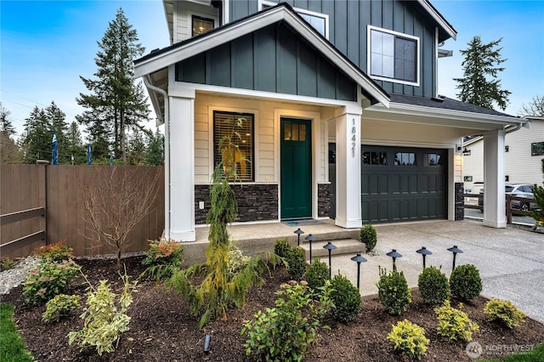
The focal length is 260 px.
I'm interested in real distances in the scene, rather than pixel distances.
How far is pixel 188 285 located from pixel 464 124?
8.20 m

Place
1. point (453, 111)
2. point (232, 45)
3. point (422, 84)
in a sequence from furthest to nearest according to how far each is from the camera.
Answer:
point (422, 84), point (453, 111), point (232, 45)

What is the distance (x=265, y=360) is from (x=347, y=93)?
5000 mm

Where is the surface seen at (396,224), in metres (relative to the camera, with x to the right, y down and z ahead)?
(3.84, 1.35, 7.89)

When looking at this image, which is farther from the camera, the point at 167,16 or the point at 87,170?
the point at 167,16

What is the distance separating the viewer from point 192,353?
2160 millimetres

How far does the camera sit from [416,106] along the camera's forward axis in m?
6.18

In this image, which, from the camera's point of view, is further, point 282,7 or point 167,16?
point 167,16

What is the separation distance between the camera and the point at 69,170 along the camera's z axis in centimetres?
487

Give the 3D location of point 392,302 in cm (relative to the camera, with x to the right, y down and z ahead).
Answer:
(129, 131, 274)

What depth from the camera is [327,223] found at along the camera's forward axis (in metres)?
5.93

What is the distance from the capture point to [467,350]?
2264 millimetres

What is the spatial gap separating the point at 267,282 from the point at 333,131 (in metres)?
4.63

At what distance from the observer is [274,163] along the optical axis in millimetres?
6160

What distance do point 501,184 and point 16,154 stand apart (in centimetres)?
2441

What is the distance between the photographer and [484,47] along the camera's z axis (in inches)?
950

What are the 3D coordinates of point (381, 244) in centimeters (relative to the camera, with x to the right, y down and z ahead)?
(244, 141, 570)

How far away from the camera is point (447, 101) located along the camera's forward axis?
8062 mm

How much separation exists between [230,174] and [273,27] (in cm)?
352

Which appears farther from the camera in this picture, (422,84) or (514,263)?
(422,84)

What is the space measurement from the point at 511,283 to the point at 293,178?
14.1ft

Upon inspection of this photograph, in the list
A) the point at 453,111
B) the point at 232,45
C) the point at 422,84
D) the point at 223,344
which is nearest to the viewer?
the point at 223,344

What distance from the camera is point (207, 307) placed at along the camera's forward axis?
2.67 m
